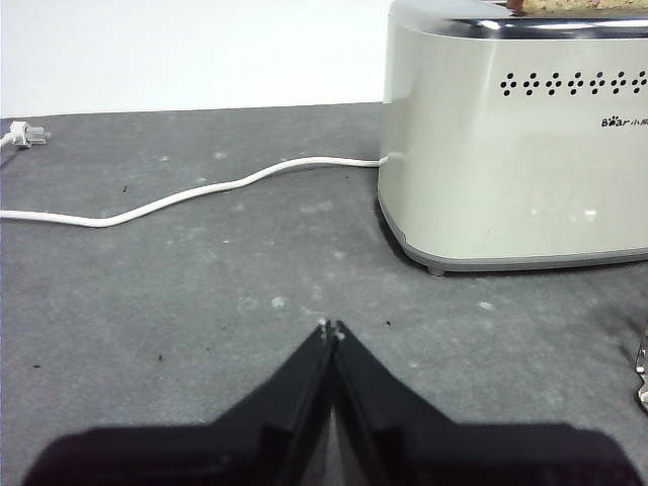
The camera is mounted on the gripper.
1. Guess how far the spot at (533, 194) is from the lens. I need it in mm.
about 304 millimeters
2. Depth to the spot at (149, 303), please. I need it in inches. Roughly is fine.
about 13 inches
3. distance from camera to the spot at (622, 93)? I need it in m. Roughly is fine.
about 0.27 meters
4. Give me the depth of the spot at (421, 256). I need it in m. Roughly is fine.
about 0.34 meters
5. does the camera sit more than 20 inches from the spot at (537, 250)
no
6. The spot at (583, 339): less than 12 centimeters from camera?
no
